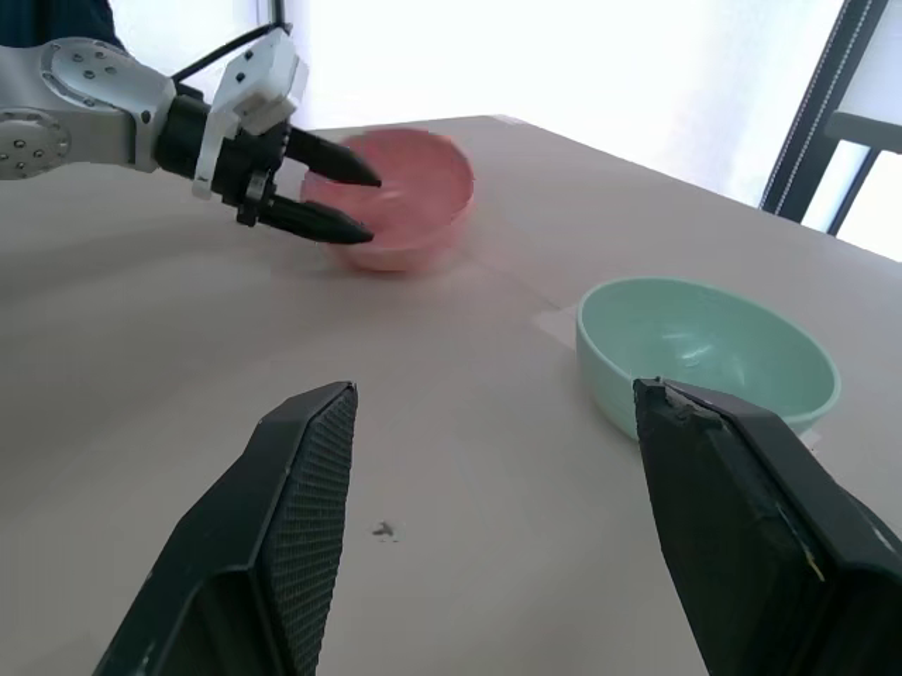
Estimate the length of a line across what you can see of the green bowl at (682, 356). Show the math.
Real size: about 13.3 cm
Edge pixels: (578, 360), (825, 351)
Apparent size = sqrt((825 - 578)^2 + (360 - 351)^2) = 247 px
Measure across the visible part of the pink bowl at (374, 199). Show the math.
Real size: about 12.2 cm
Edge pixels: (314, 199), (470, 199)
Apparent size = 470 - 314 = 156 px
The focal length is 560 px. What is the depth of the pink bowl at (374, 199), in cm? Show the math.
Distance from the camera = focal length * real size / apparent size = 560 * 12.2 / 156 = 43.8 cm
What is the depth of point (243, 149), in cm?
32.9
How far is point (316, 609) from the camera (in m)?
0.073
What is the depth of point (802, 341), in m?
0.302
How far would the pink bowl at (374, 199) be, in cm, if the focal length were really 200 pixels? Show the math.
Distance from the camera = focal length * real size / apparent size = 200 * 12.2 / 156 = 15.6 cm
